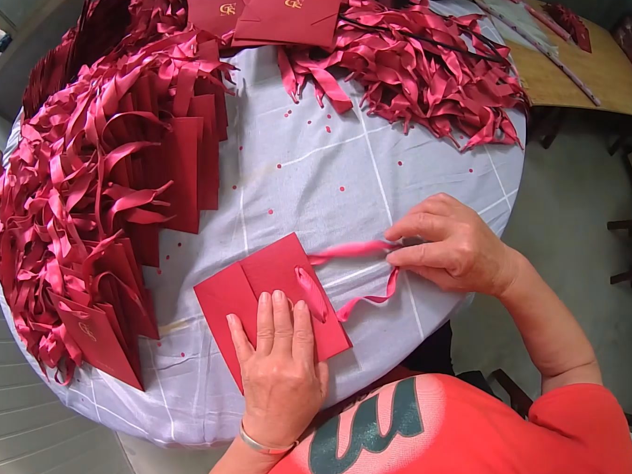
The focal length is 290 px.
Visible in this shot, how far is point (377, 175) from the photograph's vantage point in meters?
0.324

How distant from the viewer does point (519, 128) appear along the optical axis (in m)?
0.332

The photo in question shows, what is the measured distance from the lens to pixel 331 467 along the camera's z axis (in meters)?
0.189

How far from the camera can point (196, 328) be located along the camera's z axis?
0.985 feet

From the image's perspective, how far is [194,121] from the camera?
27.7cm

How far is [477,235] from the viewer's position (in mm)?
228

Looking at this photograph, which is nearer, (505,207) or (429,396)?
(429,396)

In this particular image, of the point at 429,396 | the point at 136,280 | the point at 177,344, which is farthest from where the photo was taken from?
the point at 177,344

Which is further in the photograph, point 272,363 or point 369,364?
point 369,364

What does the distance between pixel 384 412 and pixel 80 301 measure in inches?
13.39

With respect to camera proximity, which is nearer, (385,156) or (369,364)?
(369,364)

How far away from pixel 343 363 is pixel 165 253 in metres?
0.250

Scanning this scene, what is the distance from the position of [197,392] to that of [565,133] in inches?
80.01

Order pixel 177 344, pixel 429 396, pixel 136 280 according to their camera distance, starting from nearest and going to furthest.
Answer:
1. pixel 429 396
2. pixel 136 280
3. pixel 177 344

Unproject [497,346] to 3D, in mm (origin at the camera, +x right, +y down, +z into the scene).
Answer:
(799, 473, 1015)

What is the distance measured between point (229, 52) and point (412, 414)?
0.564m

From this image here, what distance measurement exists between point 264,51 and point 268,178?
0.236m

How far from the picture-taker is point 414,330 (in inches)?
11.21

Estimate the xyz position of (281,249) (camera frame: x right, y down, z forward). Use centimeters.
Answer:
(-3.7, 1.3, 31.0)

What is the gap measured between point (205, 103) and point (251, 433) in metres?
0.346

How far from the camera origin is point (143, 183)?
0.900 feet

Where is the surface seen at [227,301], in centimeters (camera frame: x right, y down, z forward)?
(-9.8, 7.0, 30.2)

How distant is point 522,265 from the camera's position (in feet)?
0.778
